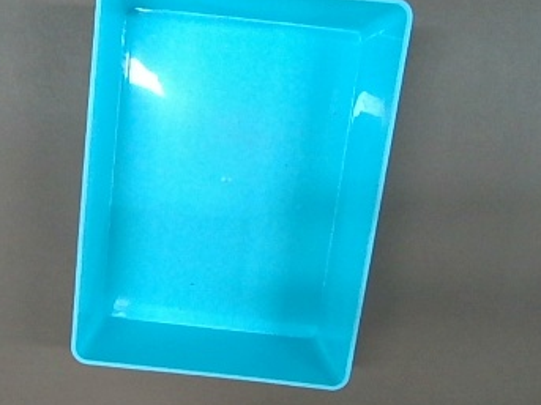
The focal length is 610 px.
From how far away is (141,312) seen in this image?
60.8cm

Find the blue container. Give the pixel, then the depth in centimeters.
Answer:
(232,186), 60.2 centimeters

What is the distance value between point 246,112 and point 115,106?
12.4 centimetres

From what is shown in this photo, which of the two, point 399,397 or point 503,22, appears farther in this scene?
point 399,397

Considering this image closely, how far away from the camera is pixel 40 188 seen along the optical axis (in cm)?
57.9

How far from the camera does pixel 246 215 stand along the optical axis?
607mm

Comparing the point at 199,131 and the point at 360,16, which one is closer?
the point at 360,16

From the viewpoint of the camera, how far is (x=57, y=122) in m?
0.57

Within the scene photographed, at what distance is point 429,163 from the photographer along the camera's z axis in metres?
0.62

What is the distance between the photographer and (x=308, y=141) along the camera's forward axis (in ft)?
1.99

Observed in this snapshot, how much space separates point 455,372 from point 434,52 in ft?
1.06

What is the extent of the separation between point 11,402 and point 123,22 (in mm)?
404

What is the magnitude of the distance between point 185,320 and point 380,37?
1.057 feet

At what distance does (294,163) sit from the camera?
0.61m

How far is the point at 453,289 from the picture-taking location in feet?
2.12

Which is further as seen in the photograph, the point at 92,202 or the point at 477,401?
the point at 477,401

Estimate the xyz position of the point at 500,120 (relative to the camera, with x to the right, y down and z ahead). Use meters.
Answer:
(0.216, -0.076, 0.627)

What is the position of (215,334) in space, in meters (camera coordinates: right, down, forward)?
(-0.055, 0.132, 0.601)
